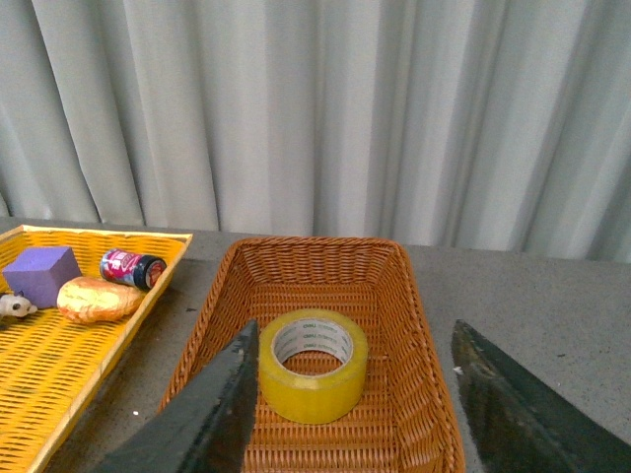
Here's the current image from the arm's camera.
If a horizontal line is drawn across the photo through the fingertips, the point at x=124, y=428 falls below it.
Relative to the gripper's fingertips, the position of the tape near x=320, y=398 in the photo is lower.
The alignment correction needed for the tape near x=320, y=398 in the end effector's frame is 0.4 cm left and 23.0 cm down.
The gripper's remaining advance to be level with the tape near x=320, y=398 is 15.9 cm.
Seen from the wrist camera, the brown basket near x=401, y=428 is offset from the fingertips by 7.1 cm right.
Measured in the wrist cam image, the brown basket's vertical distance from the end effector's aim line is 26.1 cm down.
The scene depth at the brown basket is 36.1 cm.
